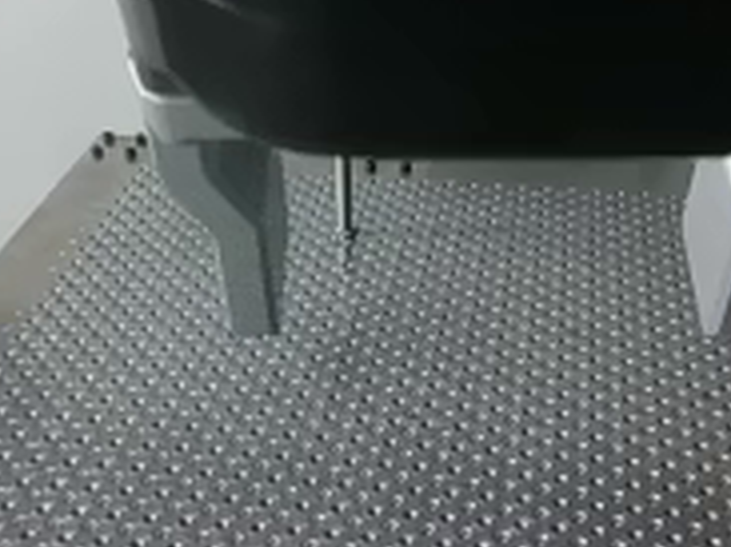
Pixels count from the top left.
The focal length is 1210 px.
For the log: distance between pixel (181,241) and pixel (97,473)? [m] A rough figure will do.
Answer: 0.27 m
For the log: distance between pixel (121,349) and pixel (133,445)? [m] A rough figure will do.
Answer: 0.10 m
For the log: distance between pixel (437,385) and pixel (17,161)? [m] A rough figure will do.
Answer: 1.07 m
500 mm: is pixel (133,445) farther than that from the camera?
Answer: Yes
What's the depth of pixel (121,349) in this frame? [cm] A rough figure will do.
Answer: 80 cm
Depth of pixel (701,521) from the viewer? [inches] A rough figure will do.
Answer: 26 in
